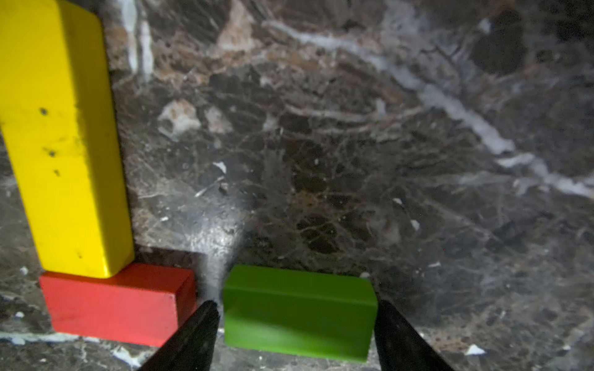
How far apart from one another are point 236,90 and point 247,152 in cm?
2.1

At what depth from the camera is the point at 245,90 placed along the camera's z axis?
0.248 feet

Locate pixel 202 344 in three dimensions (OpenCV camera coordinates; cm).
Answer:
(-3.5, 5.6, 8.0)

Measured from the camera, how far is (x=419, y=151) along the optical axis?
0.08 m

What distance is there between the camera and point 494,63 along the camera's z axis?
6.7cm

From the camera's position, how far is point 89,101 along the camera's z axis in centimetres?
7.1

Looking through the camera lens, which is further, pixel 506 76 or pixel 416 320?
pixel 416 320

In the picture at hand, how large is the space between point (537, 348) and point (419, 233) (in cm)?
7.9

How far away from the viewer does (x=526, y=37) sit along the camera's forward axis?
6.4cm

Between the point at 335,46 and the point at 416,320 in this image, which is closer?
the point at 335,46

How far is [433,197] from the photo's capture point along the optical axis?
8.0cm

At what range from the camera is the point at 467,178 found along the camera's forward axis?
0.08 metres

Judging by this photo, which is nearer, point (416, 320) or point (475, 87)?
point (475, 87)

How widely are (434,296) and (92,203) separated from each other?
0.468ft

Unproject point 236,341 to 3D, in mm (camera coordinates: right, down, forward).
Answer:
(-24, 59, 86)

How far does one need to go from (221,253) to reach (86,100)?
0.07 meters

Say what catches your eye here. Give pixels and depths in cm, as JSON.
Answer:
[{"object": "green block", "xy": [299, 308], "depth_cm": 8.0}]

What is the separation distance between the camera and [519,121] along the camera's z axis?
71 mm
